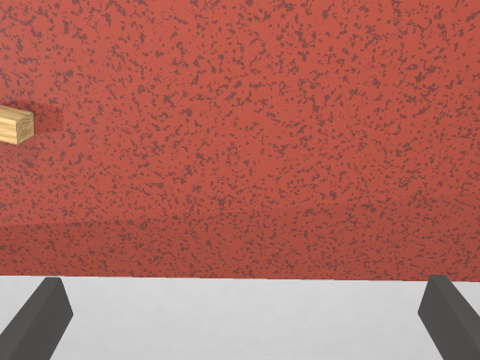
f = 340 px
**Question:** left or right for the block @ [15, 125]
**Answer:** Left.

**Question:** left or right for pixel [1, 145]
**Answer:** Left.

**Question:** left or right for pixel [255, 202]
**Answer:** Right.

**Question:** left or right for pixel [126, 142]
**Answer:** Left.

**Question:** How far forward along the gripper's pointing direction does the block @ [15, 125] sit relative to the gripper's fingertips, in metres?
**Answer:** 0.149 metres.

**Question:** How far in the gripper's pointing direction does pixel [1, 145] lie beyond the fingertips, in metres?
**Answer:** 0.170 metres.

